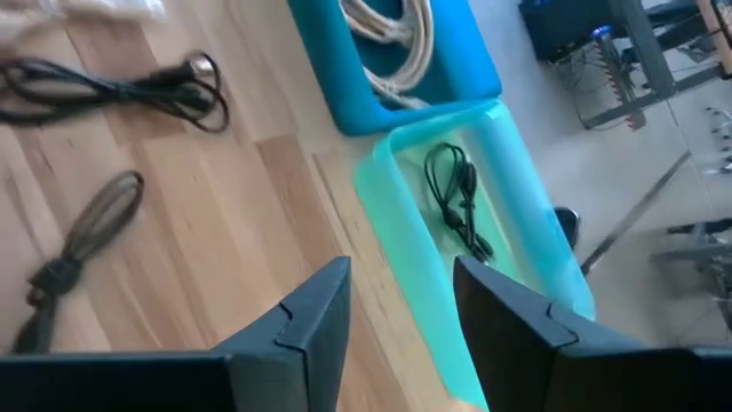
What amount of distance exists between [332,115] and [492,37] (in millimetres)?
2293

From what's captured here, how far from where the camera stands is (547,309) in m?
0.071

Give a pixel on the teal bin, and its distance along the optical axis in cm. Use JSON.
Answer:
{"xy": [519, 252], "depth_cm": 43.5}

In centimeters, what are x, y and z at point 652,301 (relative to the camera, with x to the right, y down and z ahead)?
(201.0, 67.8, 264.9)

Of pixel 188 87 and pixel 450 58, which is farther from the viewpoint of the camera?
pixel 450 58

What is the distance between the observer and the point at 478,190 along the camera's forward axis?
17.03 inches

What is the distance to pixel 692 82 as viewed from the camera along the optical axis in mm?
2318

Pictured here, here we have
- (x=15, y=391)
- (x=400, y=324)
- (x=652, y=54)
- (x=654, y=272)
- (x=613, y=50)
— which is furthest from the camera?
(x=654, y=272)

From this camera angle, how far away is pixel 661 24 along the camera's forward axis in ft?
8.014

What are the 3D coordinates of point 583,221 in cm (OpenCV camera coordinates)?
(133.6, 8.8, 234.7)

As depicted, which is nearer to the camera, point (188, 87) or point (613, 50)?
point (188, 87)

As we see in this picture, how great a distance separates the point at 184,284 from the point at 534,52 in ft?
9.328

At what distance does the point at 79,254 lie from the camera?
0.208m

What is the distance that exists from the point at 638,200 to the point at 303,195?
134.21 inches

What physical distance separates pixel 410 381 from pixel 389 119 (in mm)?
225

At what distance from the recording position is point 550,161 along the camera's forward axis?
2.290m

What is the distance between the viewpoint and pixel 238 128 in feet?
0.945

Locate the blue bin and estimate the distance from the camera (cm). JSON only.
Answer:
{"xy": [446, 69], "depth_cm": 43.6}

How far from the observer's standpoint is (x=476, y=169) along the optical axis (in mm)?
436
